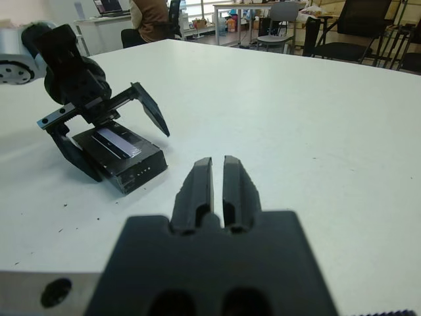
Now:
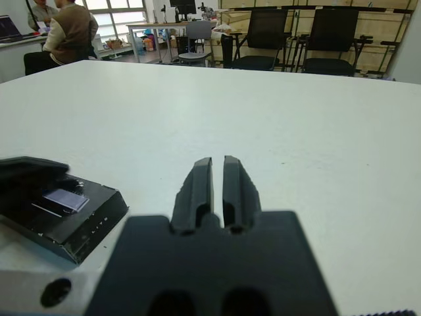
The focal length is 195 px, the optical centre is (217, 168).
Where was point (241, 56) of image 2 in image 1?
[327, 42]
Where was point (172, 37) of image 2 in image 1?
[256, 18]
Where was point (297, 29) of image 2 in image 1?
[401, 17]
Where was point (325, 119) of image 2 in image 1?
[387, 122]
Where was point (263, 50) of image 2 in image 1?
[355, 37]
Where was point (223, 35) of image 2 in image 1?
[309, 18]
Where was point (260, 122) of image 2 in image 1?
[309, 114]
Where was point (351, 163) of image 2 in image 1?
[393, 172]
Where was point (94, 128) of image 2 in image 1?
[160, 100]
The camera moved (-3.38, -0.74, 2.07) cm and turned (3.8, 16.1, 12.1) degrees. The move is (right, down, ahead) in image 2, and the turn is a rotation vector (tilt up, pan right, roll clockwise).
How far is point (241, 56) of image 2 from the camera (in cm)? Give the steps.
Same point in image 1: (327, 42)
Lens distortion: small
With the camera's turn undone = (327, 42) rotated by (-3.8, -16.1, -12.1) degrees = (238, 57)
Parallax in x = 238 - 241 = -3 px, too small to triangulate
Depth ≈ 231.1 cm
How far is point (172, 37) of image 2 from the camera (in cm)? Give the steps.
Same point in image 1: (256, 18)
Lens distortion: small
With the camera's turn undone = (256, 18) rotated by (-3.8, -16.1, -12.1) degrees = (171, 38)
Parallax in x = 171 - 172 = -1 px, too small to triangulate
Depth ≈ 344.5 cm
